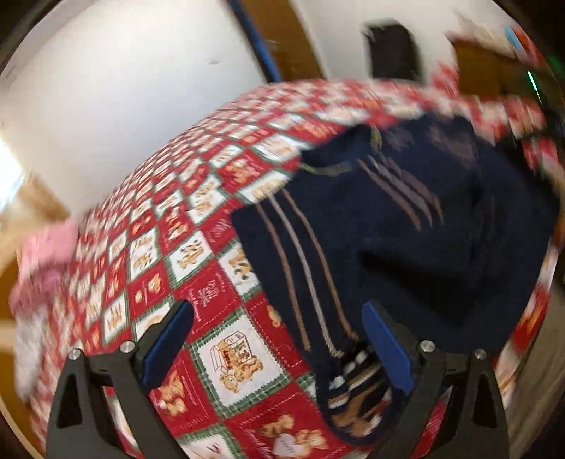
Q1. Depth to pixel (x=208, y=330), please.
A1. 21 centimeters

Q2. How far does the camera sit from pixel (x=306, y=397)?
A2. 14 centimeters

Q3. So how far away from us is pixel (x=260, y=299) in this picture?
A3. 21 centimeters

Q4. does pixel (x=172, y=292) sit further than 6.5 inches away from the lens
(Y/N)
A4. Y

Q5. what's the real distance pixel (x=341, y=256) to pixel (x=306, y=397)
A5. 12 centimeters

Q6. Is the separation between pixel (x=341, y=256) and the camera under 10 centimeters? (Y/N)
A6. N

